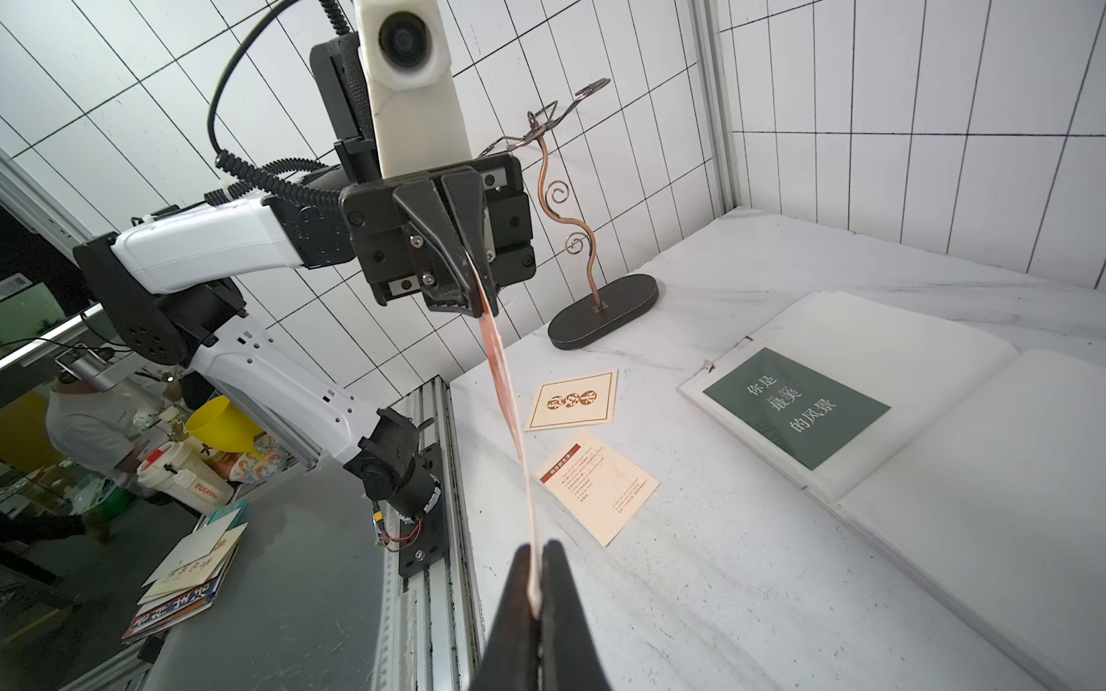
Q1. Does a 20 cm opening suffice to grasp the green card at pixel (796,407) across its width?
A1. yes

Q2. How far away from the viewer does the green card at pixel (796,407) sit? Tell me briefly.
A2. The green card at pixel (796,407) has a depth from the camera of 41.8 cm.

